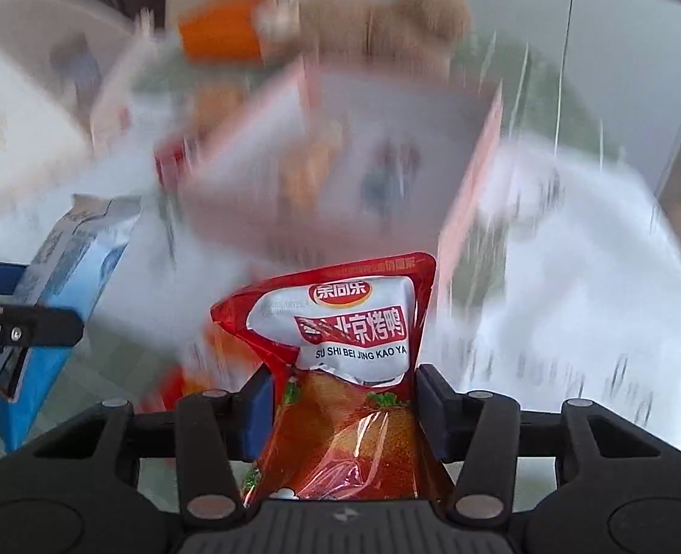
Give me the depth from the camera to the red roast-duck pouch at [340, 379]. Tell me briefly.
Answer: Around 13.1cm.
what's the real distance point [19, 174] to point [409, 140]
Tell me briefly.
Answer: That's roughly 45.1cm.
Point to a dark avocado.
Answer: I don't see the dark avocado anywhere in the frame.
